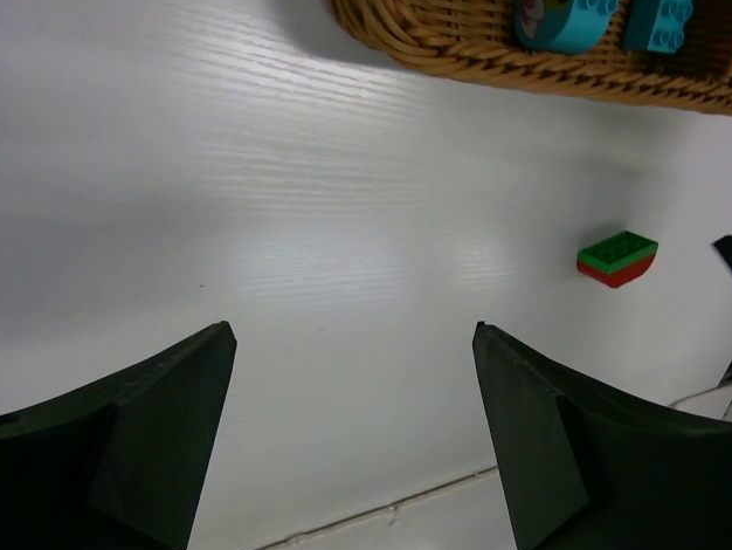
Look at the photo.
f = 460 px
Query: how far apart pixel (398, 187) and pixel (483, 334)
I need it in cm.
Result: 15.4 cm
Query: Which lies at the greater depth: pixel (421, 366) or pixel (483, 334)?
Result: Pixel (421, 366)
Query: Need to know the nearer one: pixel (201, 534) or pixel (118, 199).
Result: Pixel (118, 199)
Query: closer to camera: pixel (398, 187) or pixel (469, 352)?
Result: Pixel (398, 187)
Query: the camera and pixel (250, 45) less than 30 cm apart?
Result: Yes
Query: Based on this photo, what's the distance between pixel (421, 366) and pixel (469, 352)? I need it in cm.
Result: 4.8 cm
